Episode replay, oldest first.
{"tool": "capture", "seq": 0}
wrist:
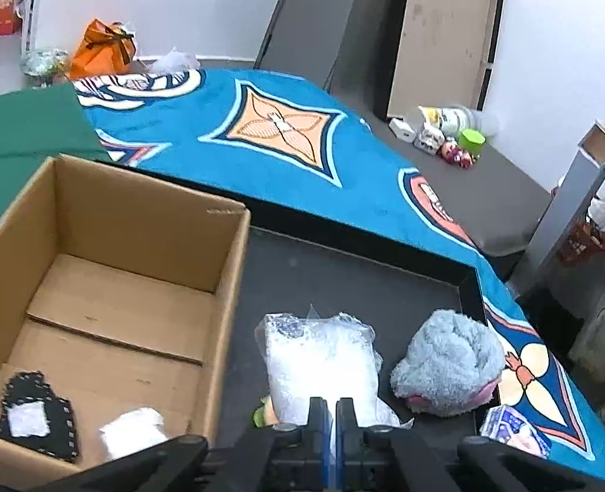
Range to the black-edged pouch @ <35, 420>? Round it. roughly 8 inches
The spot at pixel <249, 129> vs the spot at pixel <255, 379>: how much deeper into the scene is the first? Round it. roughly 10 inches
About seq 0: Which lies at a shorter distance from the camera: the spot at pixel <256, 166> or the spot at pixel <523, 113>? the spot at pixel <256, 166>
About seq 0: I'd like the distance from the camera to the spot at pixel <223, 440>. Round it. roughly 11 inches
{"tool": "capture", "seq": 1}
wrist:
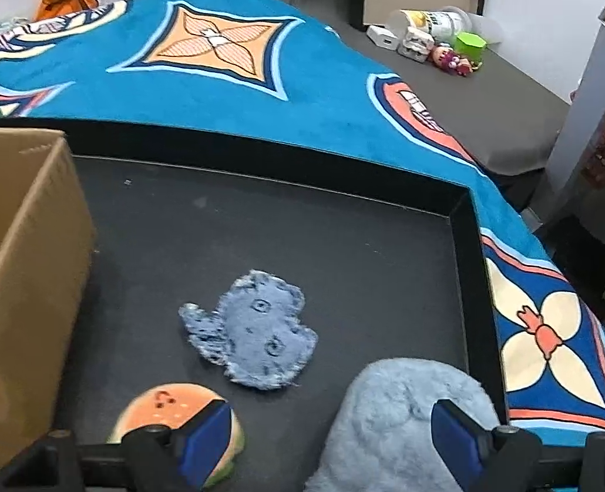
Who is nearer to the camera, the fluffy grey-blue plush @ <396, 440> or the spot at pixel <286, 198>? the fluffy grey-blue plush @ <396, 440>
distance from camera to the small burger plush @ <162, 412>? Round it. roughly 7 inches
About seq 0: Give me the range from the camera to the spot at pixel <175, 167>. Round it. roughly 18 inches
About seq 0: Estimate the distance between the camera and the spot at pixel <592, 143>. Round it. roughly 16 inches
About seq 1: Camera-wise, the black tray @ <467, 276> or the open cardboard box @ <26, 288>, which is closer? the open cardboard box
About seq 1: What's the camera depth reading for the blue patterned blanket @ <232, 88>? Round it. roughly 15 inches
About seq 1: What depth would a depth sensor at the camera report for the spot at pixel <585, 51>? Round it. roughly 25 inches
